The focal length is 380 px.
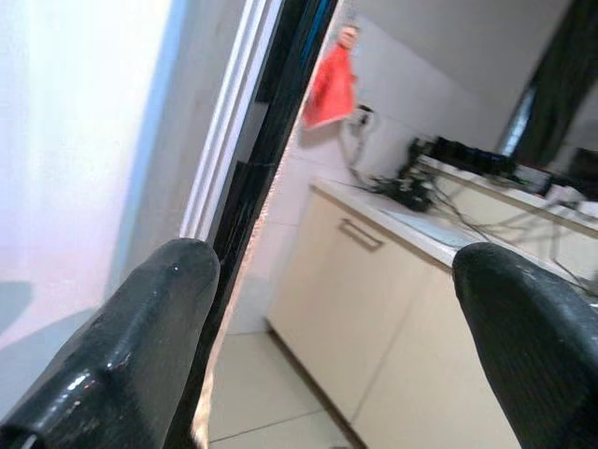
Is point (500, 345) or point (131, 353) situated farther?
point (500, 345)

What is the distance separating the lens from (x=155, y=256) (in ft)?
0.274

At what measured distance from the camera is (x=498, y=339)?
0.082 metres

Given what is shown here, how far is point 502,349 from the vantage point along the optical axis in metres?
0.080

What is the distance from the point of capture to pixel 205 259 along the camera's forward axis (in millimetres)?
92

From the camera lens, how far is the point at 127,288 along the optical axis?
0.070 meters

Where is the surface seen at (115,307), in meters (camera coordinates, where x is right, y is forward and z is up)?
(-0.032, 0.066, -0.013)

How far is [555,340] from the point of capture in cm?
6.5

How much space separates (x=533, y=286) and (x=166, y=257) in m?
0.074

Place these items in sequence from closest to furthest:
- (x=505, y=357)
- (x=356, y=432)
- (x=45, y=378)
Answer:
(x=45, y=378), (x=505, y=357), (x=356, y=432)

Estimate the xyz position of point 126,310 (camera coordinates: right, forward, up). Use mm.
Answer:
(-30, 65, -14)

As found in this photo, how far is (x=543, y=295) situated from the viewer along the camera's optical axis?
7.0cm

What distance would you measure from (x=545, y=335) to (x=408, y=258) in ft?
3.142

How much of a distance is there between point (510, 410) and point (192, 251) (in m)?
0.076

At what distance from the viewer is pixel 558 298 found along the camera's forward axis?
0.224 ft

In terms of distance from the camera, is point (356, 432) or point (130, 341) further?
point (356, 432)

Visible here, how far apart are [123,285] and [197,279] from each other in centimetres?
1.7

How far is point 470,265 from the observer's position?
0.307 feet

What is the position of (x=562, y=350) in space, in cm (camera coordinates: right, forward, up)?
(4.3, 6.4, -2.0)

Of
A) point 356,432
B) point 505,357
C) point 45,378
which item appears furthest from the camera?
point 356,432

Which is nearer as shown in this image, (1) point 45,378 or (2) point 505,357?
(1) point 45,378
